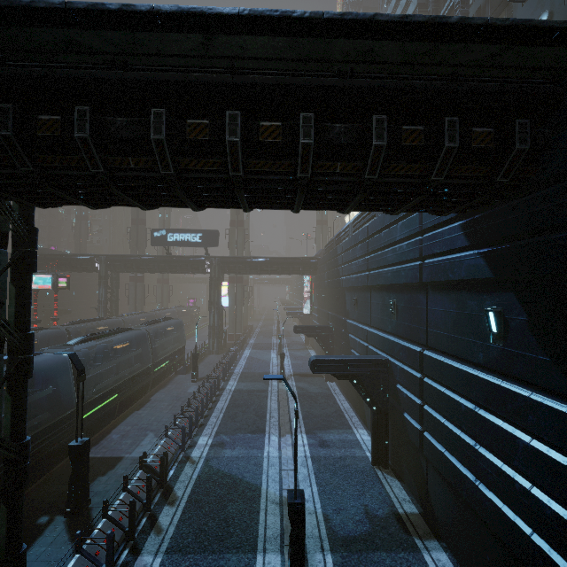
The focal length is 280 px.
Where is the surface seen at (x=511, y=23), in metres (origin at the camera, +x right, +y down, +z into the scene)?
(3.45, -3.93, 4.29)

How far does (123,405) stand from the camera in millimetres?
18156

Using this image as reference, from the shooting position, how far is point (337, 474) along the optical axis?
487 inches

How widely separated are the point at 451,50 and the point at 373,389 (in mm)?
11961

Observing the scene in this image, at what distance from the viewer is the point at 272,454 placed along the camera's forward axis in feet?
45.2

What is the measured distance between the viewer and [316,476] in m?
12.2

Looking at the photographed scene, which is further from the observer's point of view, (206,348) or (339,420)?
(206,348)

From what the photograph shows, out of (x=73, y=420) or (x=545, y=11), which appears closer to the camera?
(x=73, y=420)

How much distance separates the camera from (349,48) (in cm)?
483

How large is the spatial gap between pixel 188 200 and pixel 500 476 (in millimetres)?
9651

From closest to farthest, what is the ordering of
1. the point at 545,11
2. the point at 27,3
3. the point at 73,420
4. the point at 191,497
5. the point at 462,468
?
1. the point at 27,3
2. the point at 462,468
3. the point at 191,497
4. the point at 73,420
5. the point at 545,11

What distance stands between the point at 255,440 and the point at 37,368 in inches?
441

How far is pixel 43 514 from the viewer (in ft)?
32.8

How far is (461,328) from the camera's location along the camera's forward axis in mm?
8312

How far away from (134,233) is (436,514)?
4807 cm

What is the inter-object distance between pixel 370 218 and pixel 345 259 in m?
4.67

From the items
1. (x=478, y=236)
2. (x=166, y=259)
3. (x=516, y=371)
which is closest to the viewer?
(x=516, y=371)

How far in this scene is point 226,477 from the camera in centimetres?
1205

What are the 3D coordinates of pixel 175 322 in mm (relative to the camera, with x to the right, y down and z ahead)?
(-11444, 4191, 30141)

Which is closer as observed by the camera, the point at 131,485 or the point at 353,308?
the point at 131,485

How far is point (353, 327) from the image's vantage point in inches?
751

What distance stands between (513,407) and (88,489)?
45.0ft

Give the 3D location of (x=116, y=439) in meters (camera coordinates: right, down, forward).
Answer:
(-8.84, 8.27, 15.00)
